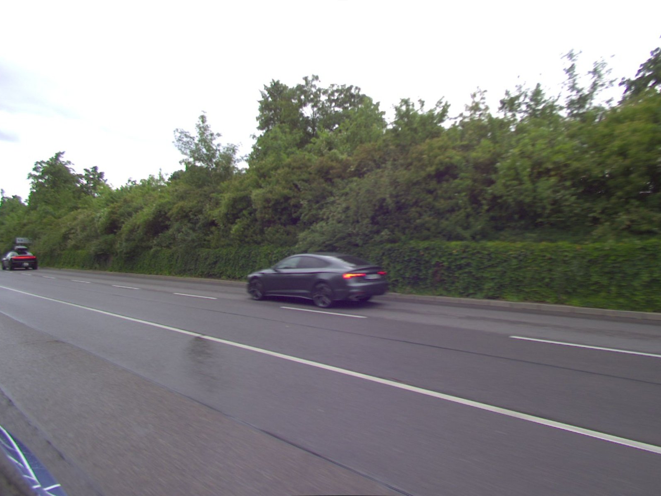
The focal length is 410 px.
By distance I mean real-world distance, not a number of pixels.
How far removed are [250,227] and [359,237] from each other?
6830 mm

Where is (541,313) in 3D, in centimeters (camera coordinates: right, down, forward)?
(484, 147, 927)

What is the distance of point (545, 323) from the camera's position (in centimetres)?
797

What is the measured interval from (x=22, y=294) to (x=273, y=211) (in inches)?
408

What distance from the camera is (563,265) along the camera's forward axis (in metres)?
9.72

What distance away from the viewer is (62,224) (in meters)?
41.7

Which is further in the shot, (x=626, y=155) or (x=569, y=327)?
(x=626, y=155)

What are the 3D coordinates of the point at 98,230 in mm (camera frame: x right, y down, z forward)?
(-17224, -1253, 31319)

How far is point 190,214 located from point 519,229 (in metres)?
18.2

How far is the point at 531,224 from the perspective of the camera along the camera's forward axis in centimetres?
1160

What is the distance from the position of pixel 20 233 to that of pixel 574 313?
66047mm

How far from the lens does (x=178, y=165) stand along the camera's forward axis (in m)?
26.7

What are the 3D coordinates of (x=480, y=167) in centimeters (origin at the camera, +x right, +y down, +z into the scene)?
(490, -257, 1327)

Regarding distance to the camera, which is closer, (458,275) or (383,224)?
(458,275)

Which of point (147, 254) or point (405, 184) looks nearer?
point (405, 184)

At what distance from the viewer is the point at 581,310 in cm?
896

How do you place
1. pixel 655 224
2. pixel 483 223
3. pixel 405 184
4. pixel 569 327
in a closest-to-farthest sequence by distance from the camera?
pixel 569 327
pixel 655 224
pixel 483 223
pixel 405 184

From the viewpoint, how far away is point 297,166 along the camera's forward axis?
60.8 feet

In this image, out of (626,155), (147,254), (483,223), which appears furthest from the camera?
(147,254)

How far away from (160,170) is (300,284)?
31.3m

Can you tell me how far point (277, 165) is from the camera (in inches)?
856

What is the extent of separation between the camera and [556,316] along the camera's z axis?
8.94m

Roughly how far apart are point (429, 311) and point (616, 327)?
3768 millimetres
